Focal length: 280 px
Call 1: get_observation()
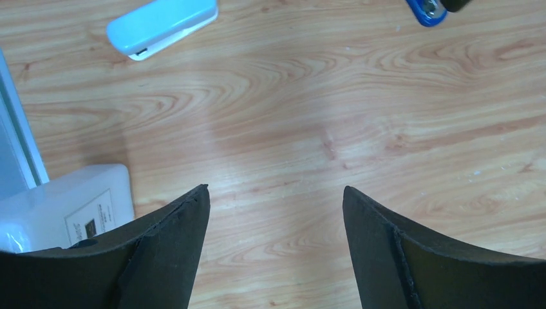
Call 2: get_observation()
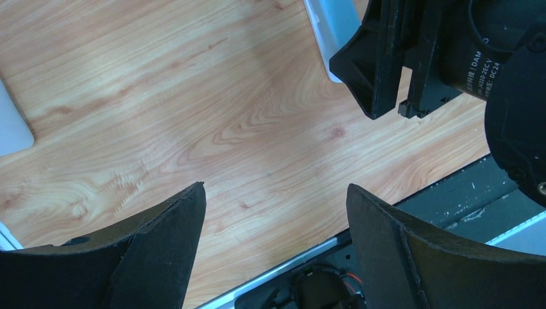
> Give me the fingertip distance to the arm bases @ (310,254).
about 22.0 centimeters
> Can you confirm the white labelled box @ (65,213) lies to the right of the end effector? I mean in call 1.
no
